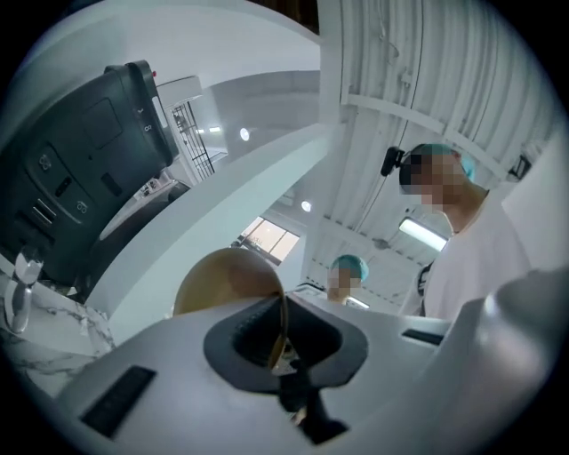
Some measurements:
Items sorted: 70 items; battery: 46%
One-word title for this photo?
Workspace
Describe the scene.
A tilted fisheye view looks up past a pale gripper with a dark centre, with a rounded tan object beside it. Two people with blurred faces and teal head coverings are on the right, under a white ribbed ceiling with lights. A large dark panel and a marbled surface are on the left.
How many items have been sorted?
70 items have been sorted.
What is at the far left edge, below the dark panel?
It is a shiny, silvery metal object that looks like a utensil.
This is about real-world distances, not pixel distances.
Now find how far the point at (322,245) is from the point at (357,201).
roughly 1.47 meters
